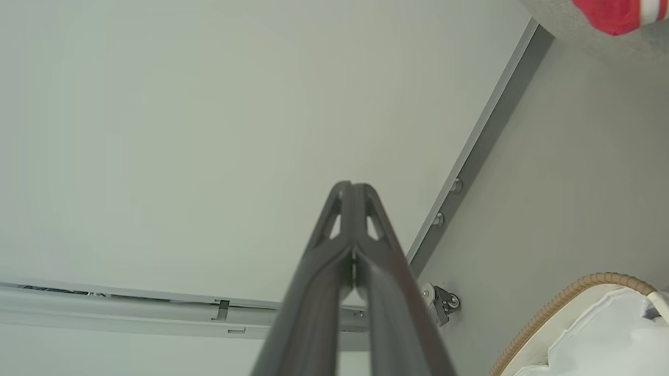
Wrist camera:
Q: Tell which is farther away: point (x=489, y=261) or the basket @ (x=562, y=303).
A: Point (x=489, y=261) is more distant.
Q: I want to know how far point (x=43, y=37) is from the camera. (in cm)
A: Somewhere near 51.1cm.
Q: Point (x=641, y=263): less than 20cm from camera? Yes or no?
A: No.
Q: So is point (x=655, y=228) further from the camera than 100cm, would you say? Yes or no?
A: No.
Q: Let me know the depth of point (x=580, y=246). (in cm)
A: About 52.9cm from the camera.
